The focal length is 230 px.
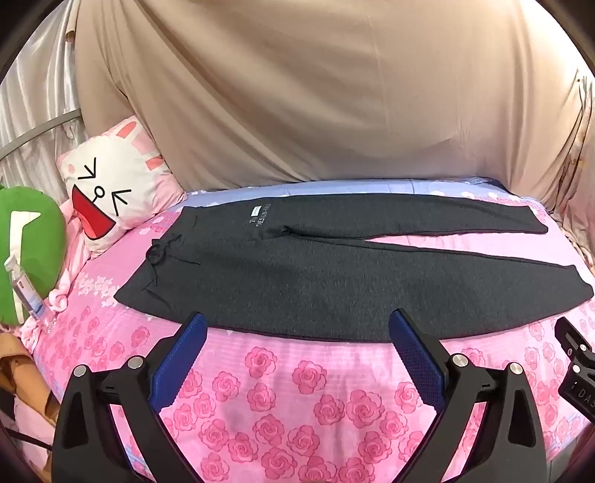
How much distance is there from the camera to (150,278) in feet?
1.13

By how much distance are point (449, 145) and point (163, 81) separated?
0.80 meters

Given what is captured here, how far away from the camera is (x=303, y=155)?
0.57 m

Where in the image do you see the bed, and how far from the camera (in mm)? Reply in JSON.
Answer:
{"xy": [305, 390], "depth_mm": 211}

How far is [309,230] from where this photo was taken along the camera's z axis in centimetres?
41.9

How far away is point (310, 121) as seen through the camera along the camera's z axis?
0.48m

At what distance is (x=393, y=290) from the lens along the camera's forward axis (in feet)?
1.02

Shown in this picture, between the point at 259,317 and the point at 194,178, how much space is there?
0.57 meters

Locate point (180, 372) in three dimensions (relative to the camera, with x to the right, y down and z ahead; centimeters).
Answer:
(-4.9, 5.1, 7.8)

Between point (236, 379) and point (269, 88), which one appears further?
point (269, 88)

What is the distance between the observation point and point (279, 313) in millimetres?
296

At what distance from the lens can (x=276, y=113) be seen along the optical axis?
476 mm

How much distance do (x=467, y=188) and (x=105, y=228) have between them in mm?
1061

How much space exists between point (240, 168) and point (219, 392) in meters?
0.58

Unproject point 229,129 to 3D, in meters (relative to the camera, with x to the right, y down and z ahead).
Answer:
(-0.181, -0.317, 0.529)

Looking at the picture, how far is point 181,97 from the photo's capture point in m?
0.46

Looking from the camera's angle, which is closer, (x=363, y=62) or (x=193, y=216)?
(x=363, y=62)

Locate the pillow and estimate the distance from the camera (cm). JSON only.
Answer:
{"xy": [115, 193], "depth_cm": 48.0}

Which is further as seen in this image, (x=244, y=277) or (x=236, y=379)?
(x=244, y=277)

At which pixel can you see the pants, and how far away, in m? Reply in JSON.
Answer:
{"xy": [260, 275], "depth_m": 0.351}
